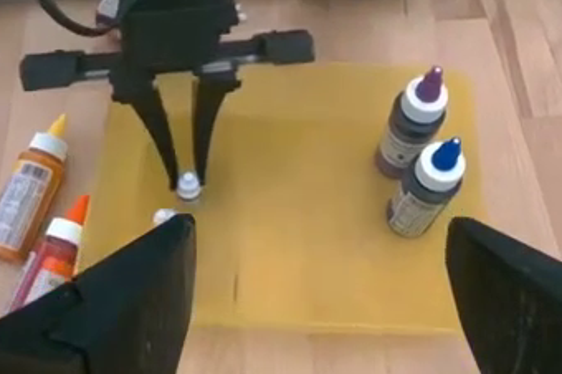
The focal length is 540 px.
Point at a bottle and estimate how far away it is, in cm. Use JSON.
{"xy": [5, 237], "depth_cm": 36.8}
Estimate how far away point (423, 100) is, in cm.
34.2
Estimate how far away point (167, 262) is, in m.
0.084
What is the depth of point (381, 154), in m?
0.410
